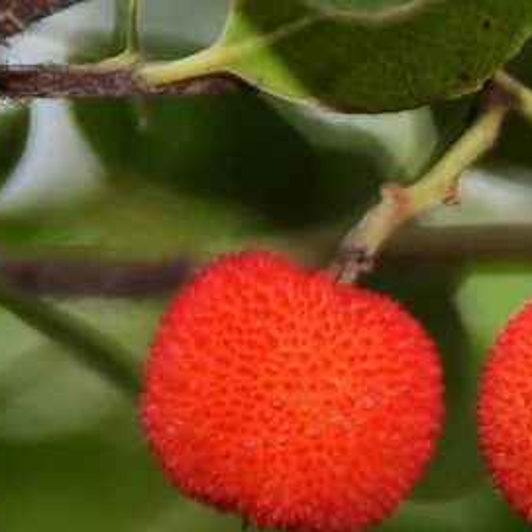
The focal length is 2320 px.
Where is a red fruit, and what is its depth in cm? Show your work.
Pixel: (291, 397)
Edges: (154, 338), (428, 456)
Size in the image = sqrt((428 - 154)**2 + (456 - 338)**2) = 298 px
Actual size ~ 2.0 cm
Distance from the camera = focal length * actual size / size in the image = 2320 * 2.0 / 298 = 15.6 cm
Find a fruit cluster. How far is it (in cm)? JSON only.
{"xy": [372, 405], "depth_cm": 15.3}
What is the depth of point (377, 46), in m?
0.147
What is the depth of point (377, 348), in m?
0.154
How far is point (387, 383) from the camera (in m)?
0.154
